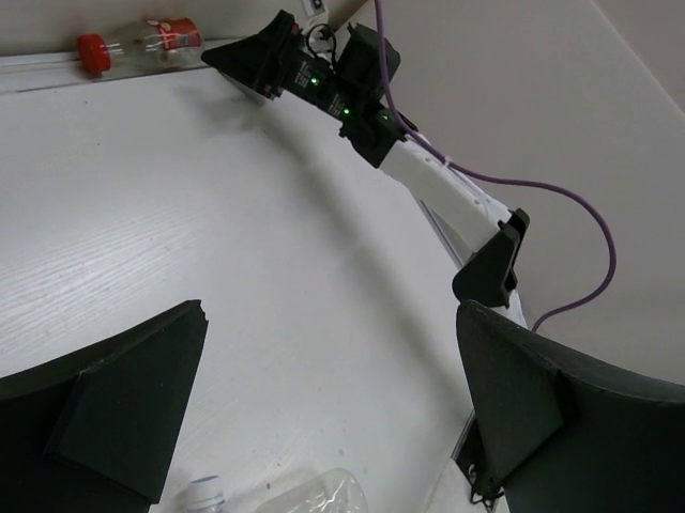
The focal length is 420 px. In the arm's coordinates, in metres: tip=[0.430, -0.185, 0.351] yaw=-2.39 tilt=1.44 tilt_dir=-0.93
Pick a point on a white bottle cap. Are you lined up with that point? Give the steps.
White bottle cap: pixel (206, 494)
Going straight down, the gripper lands at: (107, 419)
Gap right in the image ~ 0.087 m
Gap up in the image ~ -0.059 m
Image right, in the arm's axes = (cos(yaw), sin(yaw)) = (cos(-2.39), sin(-2.39)) = (-0.731, -0.683)
Image up, in the arm's axes = (-sin(yaw), cos(yaw)) = (0.683, -0.731)
Move = gap right * image right + gap up * image up = 0.087 * (-0.731, -0.683) + (-0.059) * (0.683, -0.731) = (-0.104, -0.016) m
Goal = tip + move = (0.430, -0.185) + (-0.104, -0.016) = (0.326, -0.201) m
Length of the move = sqrt((-0.104)**2 + (-0.016)**2) = 0.105 m
Lined up (within 0.02 m)? 0.105 >= 0.02, so no
